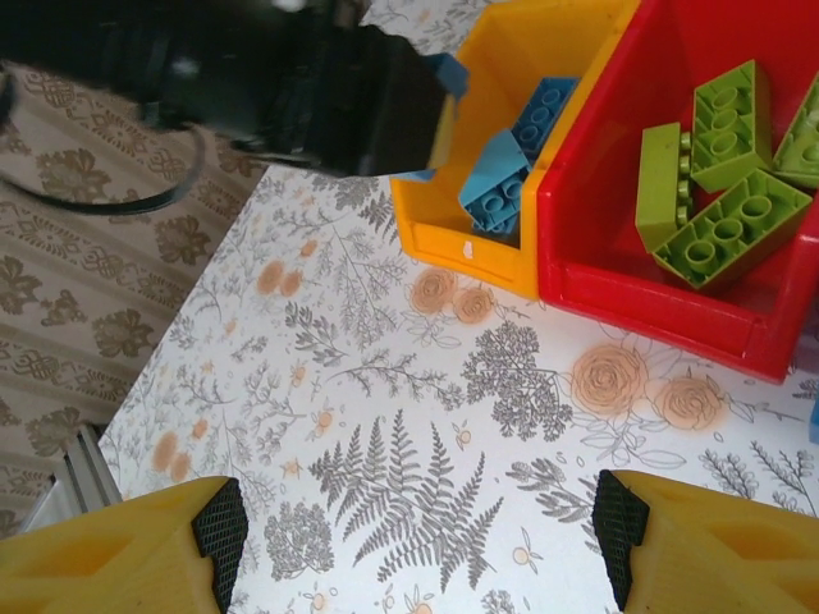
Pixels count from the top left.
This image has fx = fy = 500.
[request] After a forward step of 90 mm, would the gripper's fingertips sit short of the green brick @ column 732, row 105? Answer yes or no.
[reply] yes
[request] The yellow bin @ column 525, row 41 left or right of gripper?
[reply] right
[request] right or left: where does the blue brick @ column 539, row 118 have to go to get to the green brick @ column 732, row 105?
[reply] right
